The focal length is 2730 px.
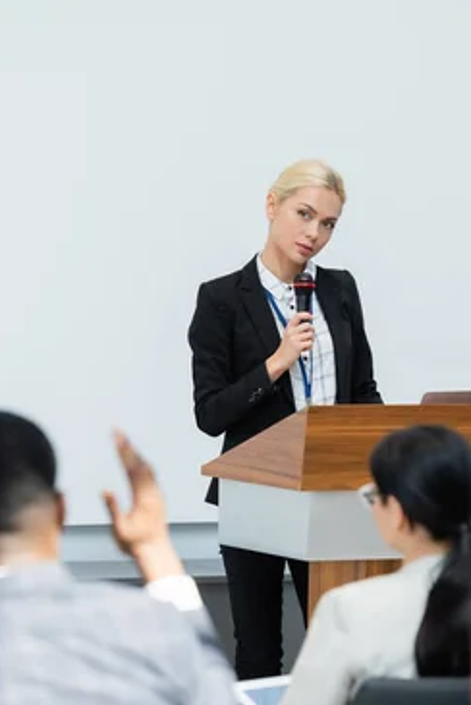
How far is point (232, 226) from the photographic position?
9.35m

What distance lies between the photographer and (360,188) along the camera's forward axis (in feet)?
31.6

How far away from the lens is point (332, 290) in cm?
693

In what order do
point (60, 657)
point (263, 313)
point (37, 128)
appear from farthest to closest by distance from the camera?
point (37, 128), point (263, 313), point (60, 657)

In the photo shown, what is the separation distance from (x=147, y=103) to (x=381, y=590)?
211 inches

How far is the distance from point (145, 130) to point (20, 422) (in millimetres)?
5983

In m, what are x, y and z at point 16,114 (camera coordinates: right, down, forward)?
(-0.71, -0.77, 8.92)

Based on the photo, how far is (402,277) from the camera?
386 inches

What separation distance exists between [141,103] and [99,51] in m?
0.23

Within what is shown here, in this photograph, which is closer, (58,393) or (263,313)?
(263,313)

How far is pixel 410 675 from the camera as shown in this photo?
12.9 ft

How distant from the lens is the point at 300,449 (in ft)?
18.5

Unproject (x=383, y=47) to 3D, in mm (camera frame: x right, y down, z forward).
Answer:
(522, -1078, 9655)

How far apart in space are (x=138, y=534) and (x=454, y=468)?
0.91 meters

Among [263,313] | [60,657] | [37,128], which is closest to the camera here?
[60,657]

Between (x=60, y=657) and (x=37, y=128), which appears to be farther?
(x=37, y=128)

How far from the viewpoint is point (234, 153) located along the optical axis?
30.7 ft

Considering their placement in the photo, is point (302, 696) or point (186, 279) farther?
point (186, 279)

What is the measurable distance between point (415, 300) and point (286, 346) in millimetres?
3671

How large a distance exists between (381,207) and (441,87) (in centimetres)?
50

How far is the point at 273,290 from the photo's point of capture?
6856mm

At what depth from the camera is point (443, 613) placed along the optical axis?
12.8 feet

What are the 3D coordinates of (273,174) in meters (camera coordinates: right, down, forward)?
(0.13, -0.61, 9.39)
